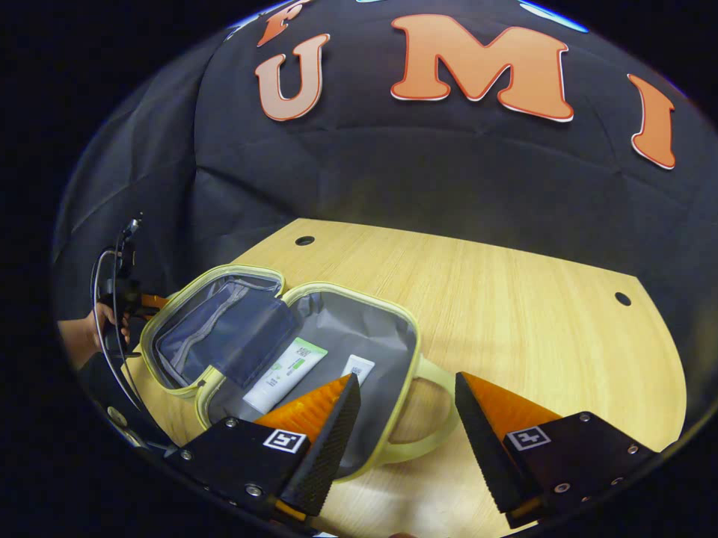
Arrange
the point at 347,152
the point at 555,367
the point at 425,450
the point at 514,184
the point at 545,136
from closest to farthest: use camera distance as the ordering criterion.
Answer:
1. the point at 425,450
2. the point at 555,367
3. the point at 545,136
4. the point at 514,184
5. the point at 347,152

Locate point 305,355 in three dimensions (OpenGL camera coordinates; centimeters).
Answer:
(-8.0, -13.6, -31.5)

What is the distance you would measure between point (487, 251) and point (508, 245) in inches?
2.31

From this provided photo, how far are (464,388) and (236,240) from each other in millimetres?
873

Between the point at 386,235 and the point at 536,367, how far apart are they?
48.6cm

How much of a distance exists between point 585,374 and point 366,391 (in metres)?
0.345

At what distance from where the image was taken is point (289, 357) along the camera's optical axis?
305 millimetres

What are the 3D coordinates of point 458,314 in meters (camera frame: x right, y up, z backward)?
(0.165, -0.088, -0.372)

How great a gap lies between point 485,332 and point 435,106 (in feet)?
1.603

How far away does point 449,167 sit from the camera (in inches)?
17.29

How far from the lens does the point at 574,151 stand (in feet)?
0.863

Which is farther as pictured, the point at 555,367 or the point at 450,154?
the point at 450,154

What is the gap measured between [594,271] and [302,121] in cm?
88.5

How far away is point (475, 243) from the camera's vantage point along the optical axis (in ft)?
1.801

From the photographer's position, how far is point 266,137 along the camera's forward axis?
1.868 ft

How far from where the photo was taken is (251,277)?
0.413 metres

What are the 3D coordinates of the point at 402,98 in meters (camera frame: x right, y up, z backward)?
(0.064, 0.397, -0.366)

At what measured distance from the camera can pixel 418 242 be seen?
578 millimetres

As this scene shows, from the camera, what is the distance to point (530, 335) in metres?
0.306

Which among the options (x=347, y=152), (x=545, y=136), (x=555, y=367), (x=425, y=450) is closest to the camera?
(x=425, y=450)

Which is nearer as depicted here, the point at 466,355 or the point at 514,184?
the point at 466,355

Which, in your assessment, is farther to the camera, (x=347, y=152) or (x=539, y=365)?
(x=347, y=152)

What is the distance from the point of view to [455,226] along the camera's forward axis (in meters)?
0.539
